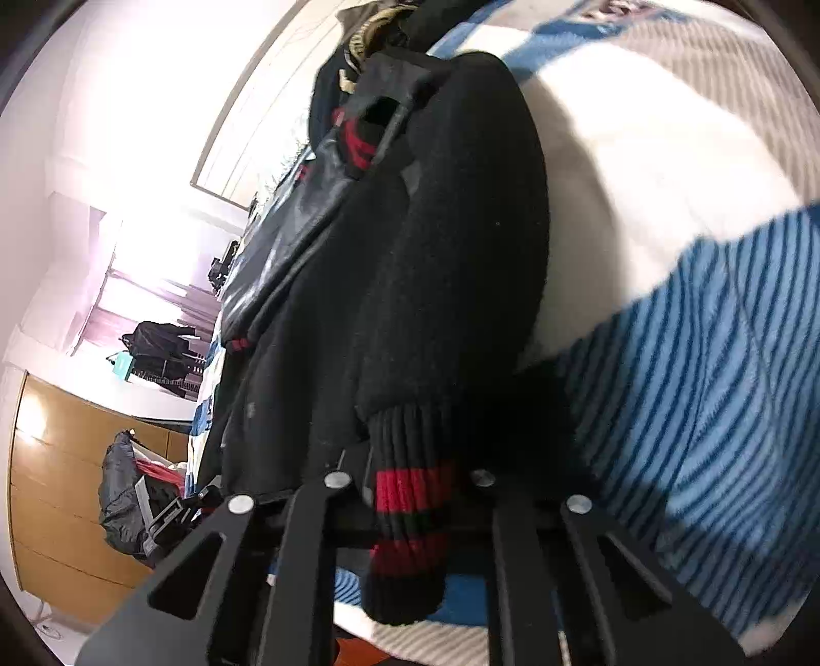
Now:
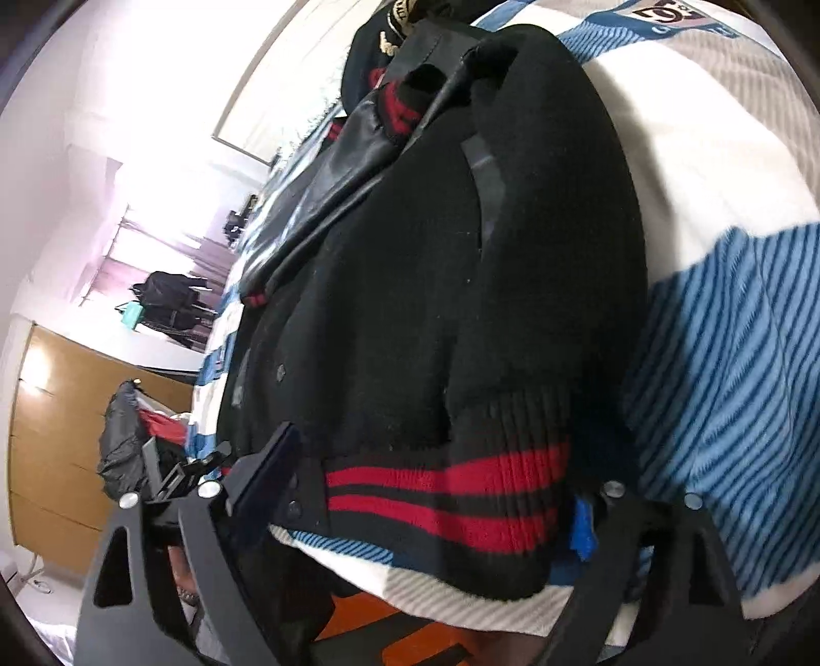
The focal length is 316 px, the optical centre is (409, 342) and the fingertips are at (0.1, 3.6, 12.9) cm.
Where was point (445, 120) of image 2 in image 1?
[393, 151]
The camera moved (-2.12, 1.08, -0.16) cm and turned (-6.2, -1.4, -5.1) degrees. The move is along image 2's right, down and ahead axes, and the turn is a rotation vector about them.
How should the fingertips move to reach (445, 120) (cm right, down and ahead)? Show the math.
Same point in image 1: (393, 151)
Lens distortion: too large to triangulate
Estimated depth ≈ 22.1 cm
Right of the camera ≈ 3.1 cm
Down from the camera ≈ -19.1 cm
Offset = (right, down, depth) - fingertips = (3.1, -19.1, 22.1) - (0.1, 3.6, 12.9) = (3.0, -22.7, 9.2) cm
Between the fingers? no
